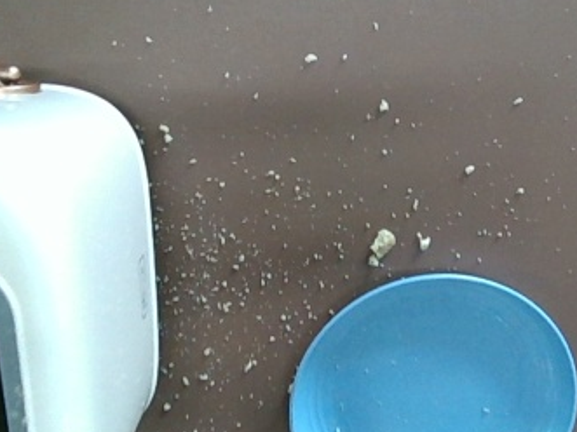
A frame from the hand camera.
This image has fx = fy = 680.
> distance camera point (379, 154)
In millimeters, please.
431 mm.
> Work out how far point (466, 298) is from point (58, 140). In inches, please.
10.6 in.
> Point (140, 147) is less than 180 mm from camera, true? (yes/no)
No.
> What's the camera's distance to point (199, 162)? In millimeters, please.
433 mm.
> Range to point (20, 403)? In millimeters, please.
297 mm.
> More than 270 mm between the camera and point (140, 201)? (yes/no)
Yes.
